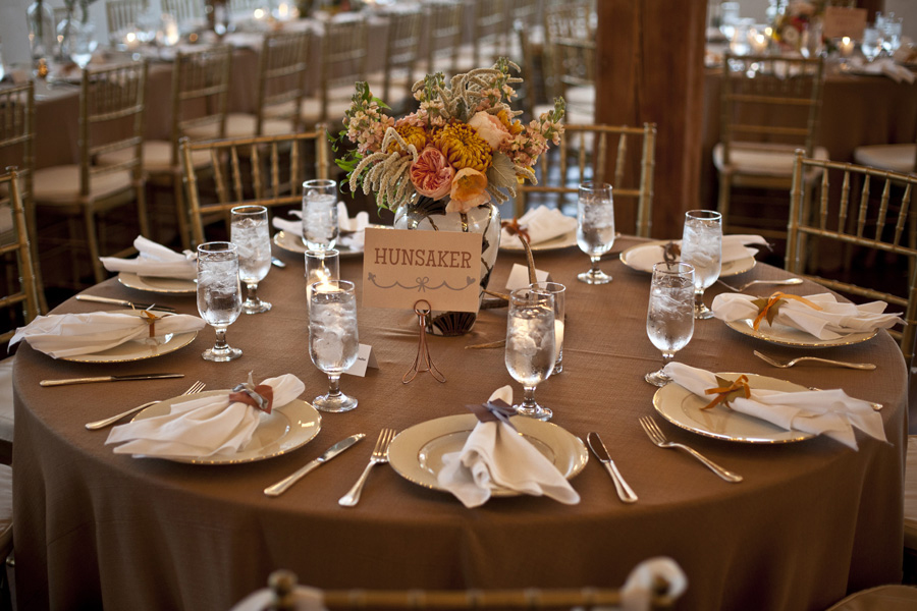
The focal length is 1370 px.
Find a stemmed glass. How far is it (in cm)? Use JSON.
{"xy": [333, 338], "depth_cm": 192.9}
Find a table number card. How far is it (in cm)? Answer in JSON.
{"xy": [421, 269], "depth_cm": 209.0}
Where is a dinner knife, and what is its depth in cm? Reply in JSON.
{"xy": [109, 379], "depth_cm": 207.9}
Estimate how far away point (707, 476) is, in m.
1.79
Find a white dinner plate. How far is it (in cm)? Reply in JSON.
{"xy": [453, 436], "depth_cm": 188.1}
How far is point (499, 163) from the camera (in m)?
2.19
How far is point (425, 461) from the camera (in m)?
1.81
